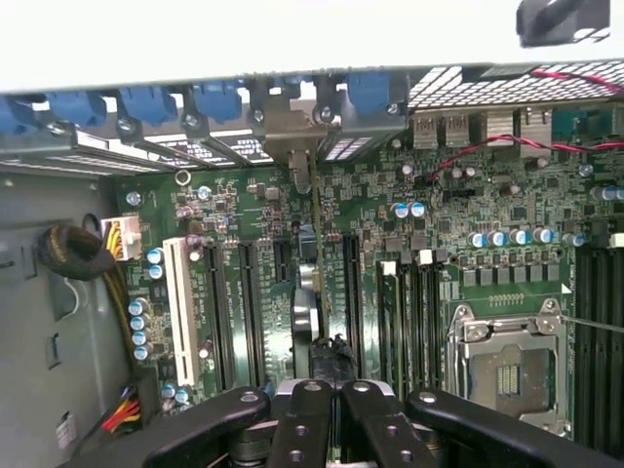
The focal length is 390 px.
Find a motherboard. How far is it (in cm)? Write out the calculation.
Position in the image: (443, 275)
Endpoints: (140, 255), (577, 281)
Apparent size = sqrt((577 - 140)^2 + (281 - 255)^2) = 438 px
Physical size: about 26.7 cm
Depth = focal length * physical size / apparent size = 390 * 26.7 / 438 = 23.8 cm
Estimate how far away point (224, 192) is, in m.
0.23
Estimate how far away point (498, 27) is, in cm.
7.6
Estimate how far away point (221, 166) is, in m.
0.22
